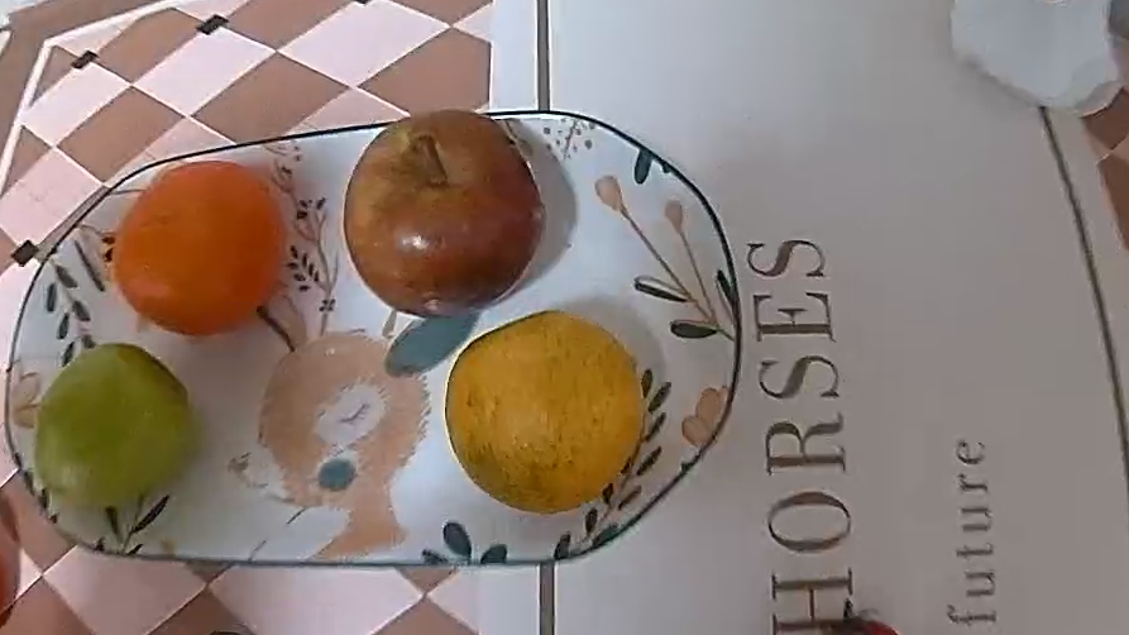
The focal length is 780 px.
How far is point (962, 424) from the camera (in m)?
0.251
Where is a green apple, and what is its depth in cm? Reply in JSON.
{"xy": [114, 431], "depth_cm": 22.7}
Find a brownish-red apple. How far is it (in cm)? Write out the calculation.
Location: (445, 220)
Endpoints: (345, 235), (539, 192)
Size in pixels = √((539 - 345)² + (235 - 192)²) = 199 px
Real size ≈ 6.0 cm
Distance = focal length · real size / size in pixels = 780 · 6.0 / 199 = 23.5 cm
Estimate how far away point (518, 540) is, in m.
0.235
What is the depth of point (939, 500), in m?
0.246
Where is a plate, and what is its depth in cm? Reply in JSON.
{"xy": [325, 459], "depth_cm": 26.4}
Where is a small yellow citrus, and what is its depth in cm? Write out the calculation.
Location: (543, 397)
Endpoints: (452, 445), (639, 382)
Size in pixels = √((639 - 452)² + (445 - 382)²) = 197 px
Real size ≈ 5.4 cm
Distance = focal length · real size / size in pixels = 780 · 5.4 / 197 = 21.4 cm
